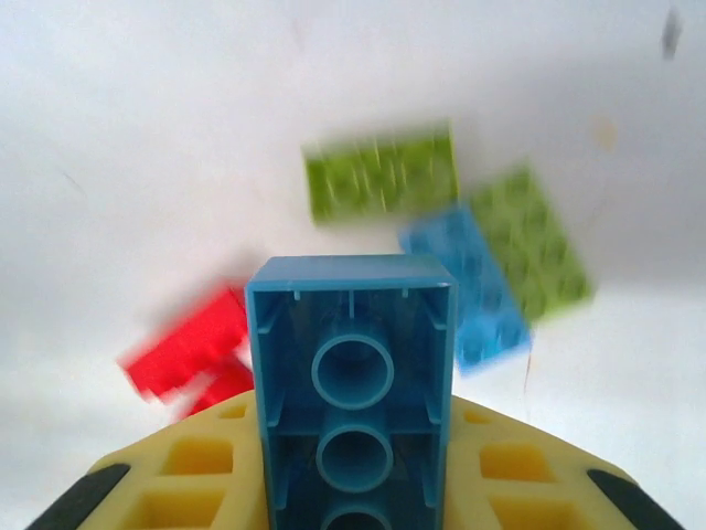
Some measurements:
[request] Looking at the front of a transparency of this image, is the blue brick seen at x=351, y=331 on the right or left of the lime green lego seen at x=547, y=281?
a: right
b: left
[reply] b: left
[request] A time-of-flight sensor at the camera times light round trips. Which gives the shorter round trip: the blue brick seen at x=351, y=331 or the lime green lego seen at x=547, y=281?
a: the blue brick
b: the lime green lego
[reply] a: the blue brick
[request] Counting objects from the left edge of the photo, would the blue brick seen at x=351, y=331 be counted before the lime green lego seen at x=547, y=281?
a: yes
b: no
[reply] a: yes
[request] Which fits the blank to make this false, closer to or farther from: 'the blue brick seen at x=351, y=331 is ___ the camera than the lime green lego seen at x=547, y=281'?
a: farther from
b: closer to
[reply] a: farther from
